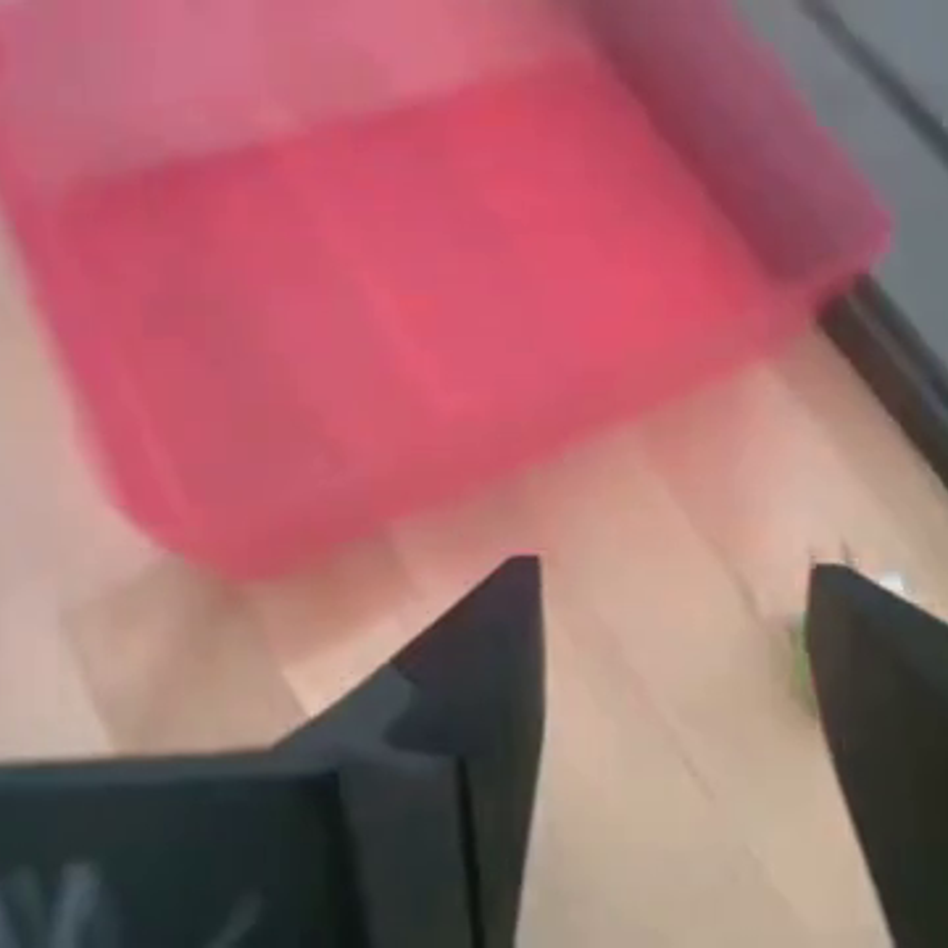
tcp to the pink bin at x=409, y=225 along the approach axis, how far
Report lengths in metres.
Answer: 0.248m
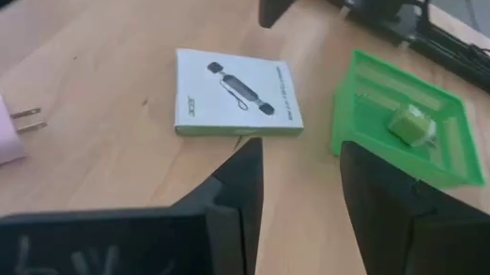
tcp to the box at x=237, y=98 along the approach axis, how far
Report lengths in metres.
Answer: 0.172m
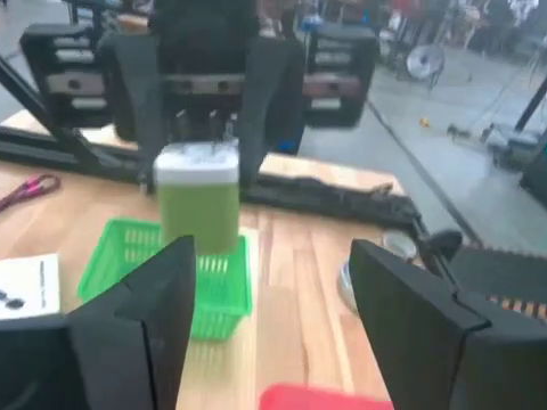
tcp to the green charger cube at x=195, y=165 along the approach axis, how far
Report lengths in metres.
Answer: 0.045m
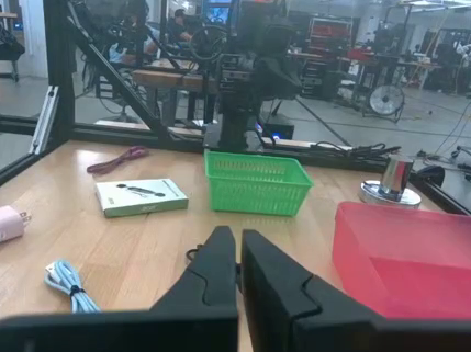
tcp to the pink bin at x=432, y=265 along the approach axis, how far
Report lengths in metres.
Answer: 0.283m
